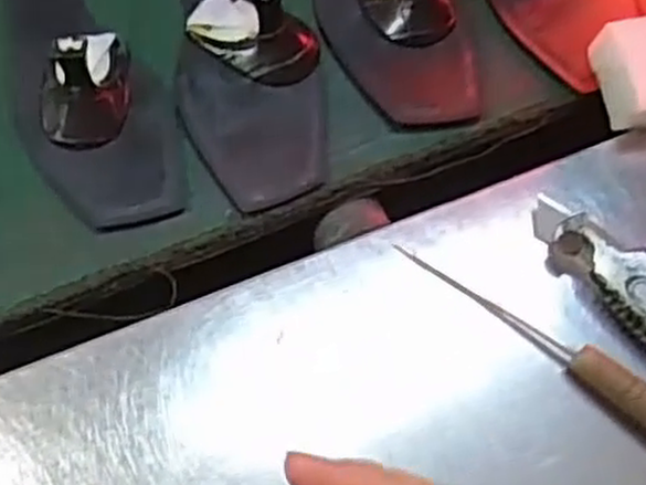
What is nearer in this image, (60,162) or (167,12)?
(60,162)

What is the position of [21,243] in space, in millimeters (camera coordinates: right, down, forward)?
(-164, 1, 450)

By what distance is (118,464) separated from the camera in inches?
15.04

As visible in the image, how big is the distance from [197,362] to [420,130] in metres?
0.191

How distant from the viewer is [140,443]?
1.273ft

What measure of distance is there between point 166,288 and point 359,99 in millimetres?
159

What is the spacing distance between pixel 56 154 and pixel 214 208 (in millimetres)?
96

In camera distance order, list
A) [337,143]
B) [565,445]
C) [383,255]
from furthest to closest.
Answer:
[337,143] > [383,255] > [565,445]

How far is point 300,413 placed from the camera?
15.77 inches

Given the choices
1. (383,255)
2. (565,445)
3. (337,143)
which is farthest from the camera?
(337,143)

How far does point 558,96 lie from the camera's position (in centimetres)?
51.7

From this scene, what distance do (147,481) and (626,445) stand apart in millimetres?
224

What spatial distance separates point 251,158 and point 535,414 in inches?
7.97

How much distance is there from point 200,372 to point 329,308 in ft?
0.235

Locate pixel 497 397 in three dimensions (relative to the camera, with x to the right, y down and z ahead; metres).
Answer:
(0.081, 0.074, 0.410)

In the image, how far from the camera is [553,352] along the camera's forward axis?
425mm

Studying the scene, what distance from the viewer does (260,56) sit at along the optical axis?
1.651 ft

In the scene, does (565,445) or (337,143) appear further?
(337,143)

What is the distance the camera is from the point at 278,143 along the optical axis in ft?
1.604

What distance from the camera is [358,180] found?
1.596 ft

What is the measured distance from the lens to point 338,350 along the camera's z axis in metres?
0.416

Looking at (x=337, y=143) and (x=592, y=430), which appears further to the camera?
(x=337, y=143)

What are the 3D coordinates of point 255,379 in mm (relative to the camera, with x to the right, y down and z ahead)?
(-33, 67, 408)
